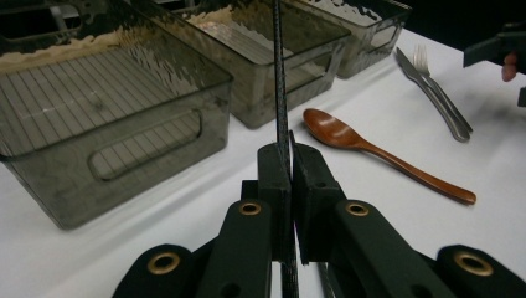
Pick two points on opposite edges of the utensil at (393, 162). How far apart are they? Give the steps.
Physical size ≈ 17.8 cm
Edge pixels: (304, 117), (474, 203)
Size in pixels = √((474 - 304)² + (203 - 117)²) = 191 px
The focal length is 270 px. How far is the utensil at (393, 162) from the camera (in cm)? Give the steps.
Distance from the camera = focal length × physical size / size in pixels = 270 × 17.8 / 191 = 25.2 cm
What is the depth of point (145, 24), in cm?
29.1
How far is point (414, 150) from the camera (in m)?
0.296
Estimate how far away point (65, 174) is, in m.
0.159
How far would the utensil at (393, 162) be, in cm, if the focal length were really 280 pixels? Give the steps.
Distance from the camera = focal length × physical size / size in pixels = 280 × 17.8 / 191 = 26.1 cm
